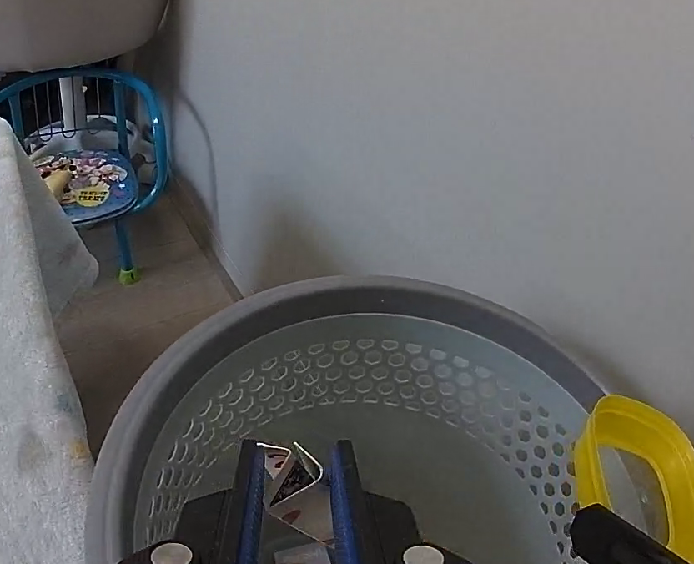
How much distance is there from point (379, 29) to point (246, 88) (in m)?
0.308

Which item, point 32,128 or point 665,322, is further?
point 32,128

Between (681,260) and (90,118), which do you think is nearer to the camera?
(681,260)

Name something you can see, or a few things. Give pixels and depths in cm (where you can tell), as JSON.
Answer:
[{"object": "yellow lid", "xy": [646, 470]}, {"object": "grey perforated basket", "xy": [375, 308], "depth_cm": 27.5}, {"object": "small folded playing card", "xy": [292, 479], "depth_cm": 12.2}]

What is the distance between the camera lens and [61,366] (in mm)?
230

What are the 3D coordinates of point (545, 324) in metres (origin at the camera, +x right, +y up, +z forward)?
(0.149, -0.029, 0.363)

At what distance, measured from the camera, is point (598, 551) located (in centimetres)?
13.1

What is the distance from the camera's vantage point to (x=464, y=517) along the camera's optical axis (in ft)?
1.086

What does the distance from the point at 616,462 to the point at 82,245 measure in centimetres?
53.6

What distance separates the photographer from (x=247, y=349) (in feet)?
0.791

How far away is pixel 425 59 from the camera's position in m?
0.394

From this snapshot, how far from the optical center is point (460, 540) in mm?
336

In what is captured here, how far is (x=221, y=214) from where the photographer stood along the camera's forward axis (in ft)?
2.906

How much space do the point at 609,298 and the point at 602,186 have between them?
2.87 inches

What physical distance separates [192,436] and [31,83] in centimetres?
87.8

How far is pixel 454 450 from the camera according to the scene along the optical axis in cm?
32.3

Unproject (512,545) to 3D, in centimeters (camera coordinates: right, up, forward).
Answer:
(11.3, -16.8, 29.4)

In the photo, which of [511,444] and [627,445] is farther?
[511,444]
